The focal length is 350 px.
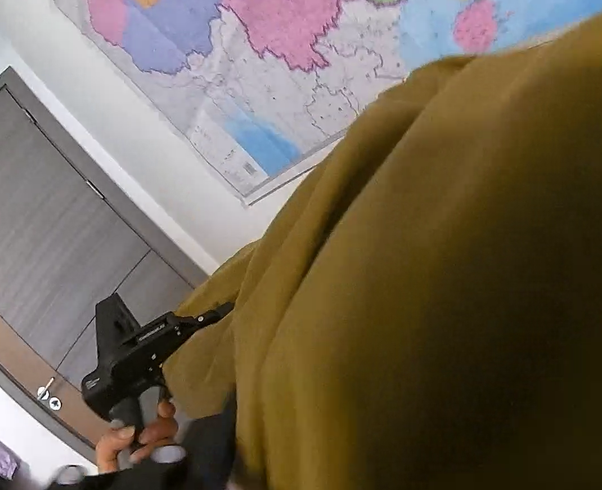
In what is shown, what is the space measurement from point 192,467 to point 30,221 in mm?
1362

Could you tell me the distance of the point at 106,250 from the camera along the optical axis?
111.6 cm

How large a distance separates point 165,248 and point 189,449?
1205mm

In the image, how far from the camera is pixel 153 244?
117.4 cm

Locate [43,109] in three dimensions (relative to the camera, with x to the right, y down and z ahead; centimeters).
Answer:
(-96.6, -55.6, 96.7)

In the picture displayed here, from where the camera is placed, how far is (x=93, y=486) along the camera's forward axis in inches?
2.23

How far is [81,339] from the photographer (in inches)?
41.87

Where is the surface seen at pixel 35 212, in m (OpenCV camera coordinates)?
(-0.984, -0.165, 1.010)

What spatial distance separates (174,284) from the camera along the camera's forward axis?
119.3 cm

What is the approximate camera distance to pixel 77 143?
104.2 cm

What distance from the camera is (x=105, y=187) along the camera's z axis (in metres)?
1.114

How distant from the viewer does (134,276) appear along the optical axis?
1.146 meters

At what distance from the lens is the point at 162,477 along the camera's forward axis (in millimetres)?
62

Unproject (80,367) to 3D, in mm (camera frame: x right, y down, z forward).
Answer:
(-837, 426, 1049)
